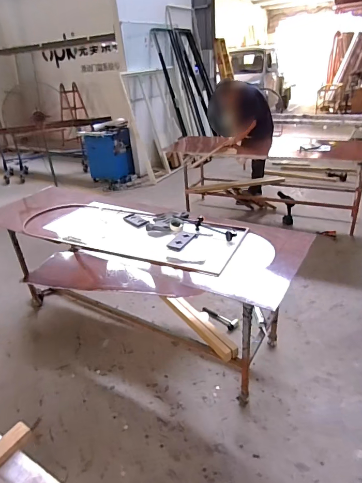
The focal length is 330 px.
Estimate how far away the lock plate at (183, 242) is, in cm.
175.7
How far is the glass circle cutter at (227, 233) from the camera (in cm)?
179.9
